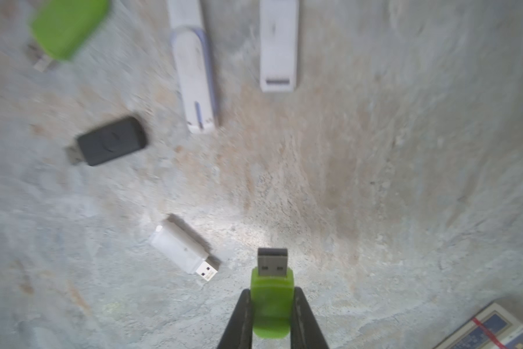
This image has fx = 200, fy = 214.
Would the horizontal pixel coordinate of the centre be smaller than that of the slim green usb drive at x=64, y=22? No
Which side edge of the image is the slim green usb drive not close to, right or left? Right
